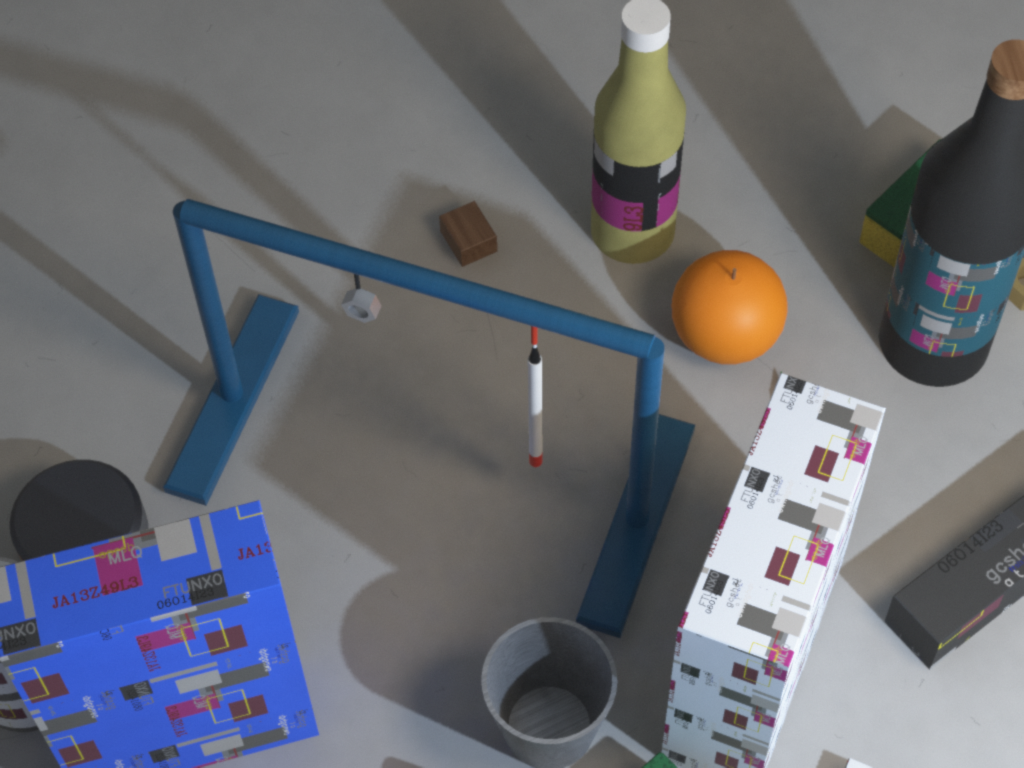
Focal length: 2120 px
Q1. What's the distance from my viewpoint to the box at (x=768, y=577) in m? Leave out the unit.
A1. 1.1

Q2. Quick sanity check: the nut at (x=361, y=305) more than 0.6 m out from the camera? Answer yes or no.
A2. Yes

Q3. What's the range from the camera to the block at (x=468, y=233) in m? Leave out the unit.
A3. 1.5

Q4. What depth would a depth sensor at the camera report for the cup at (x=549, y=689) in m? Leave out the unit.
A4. 1.3

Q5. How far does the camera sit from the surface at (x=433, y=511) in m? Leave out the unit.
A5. 1.4

